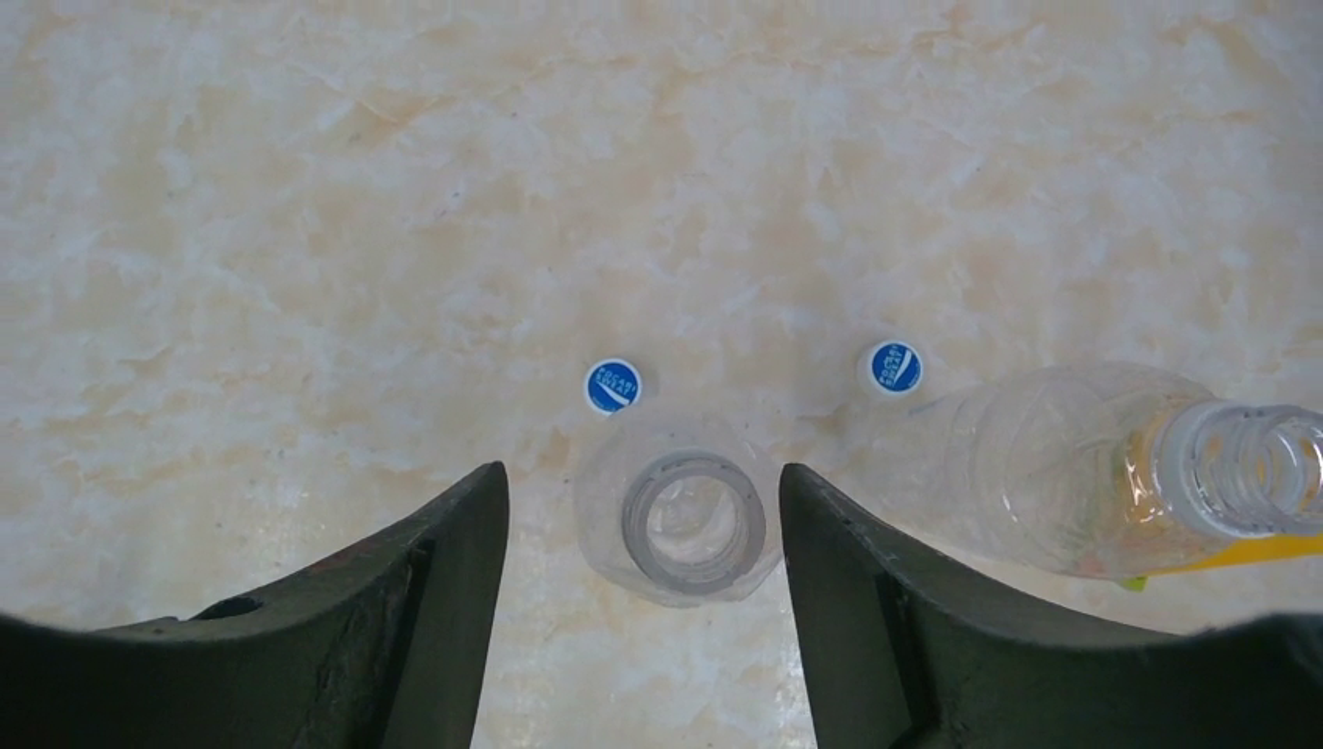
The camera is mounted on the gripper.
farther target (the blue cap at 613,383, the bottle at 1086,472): the blue cap
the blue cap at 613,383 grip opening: 1 inch
